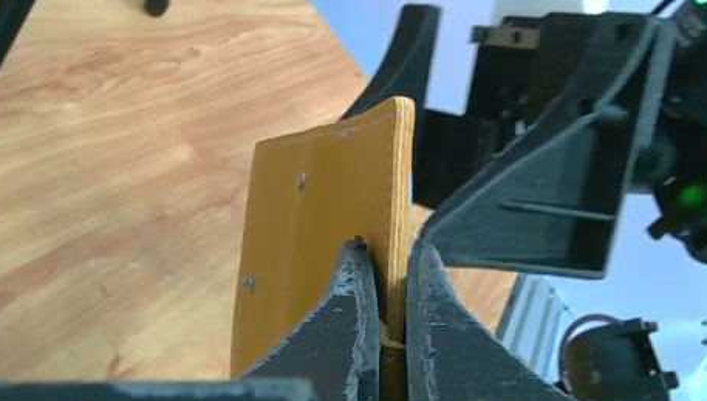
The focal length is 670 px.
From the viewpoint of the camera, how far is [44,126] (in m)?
0.400

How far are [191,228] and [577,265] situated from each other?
0.269 metres

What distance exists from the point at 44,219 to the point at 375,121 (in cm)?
28.6

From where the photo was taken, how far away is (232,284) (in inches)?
17.36

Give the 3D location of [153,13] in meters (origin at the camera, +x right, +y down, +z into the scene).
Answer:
(-0.157, -0.148, 0.537)

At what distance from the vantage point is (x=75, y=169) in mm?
401

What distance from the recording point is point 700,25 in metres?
0.299

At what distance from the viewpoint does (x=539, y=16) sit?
11.75 inches

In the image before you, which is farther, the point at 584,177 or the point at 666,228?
the point at 666,228

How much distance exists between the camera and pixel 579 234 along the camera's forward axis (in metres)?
0.251

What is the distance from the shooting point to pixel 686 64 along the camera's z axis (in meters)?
0.305

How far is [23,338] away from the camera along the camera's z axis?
0.324 m

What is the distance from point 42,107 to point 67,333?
145 mm

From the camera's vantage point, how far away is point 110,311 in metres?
0.365

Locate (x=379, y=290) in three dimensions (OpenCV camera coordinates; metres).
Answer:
(0.005, 0.016, 0.117)

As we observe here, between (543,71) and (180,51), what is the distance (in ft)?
1.143

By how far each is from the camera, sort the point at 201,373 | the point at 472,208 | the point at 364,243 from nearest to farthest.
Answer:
the point at 364,243 < the point at 472,208 < the point at 201,373

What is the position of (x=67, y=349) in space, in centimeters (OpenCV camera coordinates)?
(-13.8, 7.2, 33.7)

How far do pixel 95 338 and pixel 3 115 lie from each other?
0.138 meters

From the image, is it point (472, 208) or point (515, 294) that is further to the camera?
point (515, 294)

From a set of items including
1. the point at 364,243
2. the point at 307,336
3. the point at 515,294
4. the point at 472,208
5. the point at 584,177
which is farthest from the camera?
the point at 515,294

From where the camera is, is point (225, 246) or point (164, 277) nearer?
point (164, 277)

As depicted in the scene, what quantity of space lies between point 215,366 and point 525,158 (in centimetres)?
24.1
